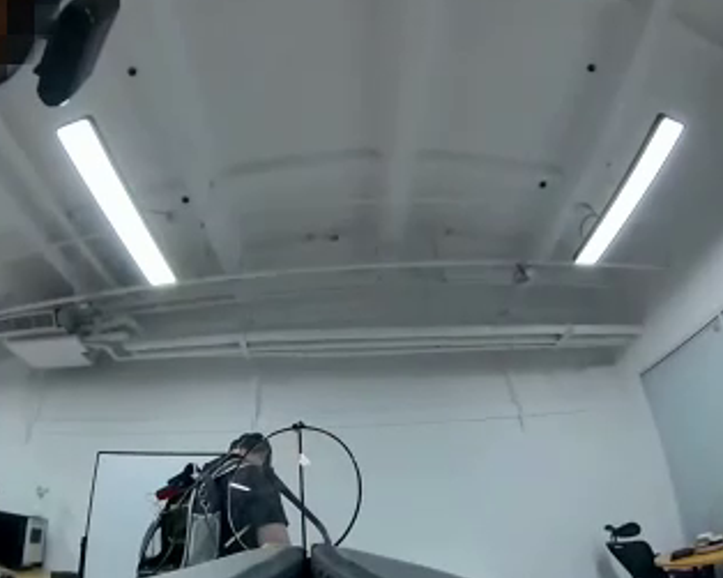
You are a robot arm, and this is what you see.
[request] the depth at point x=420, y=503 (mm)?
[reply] That's 2495mm.
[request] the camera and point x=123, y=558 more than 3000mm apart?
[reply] No
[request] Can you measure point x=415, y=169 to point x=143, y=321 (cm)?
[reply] The distance is about 293.2cm.
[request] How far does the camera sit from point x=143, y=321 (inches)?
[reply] 121.1in, roughly.
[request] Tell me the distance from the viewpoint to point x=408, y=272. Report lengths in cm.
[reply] About 335.4cm.
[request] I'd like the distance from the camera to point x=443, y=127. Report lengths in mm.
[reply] 2829mm from the camera.
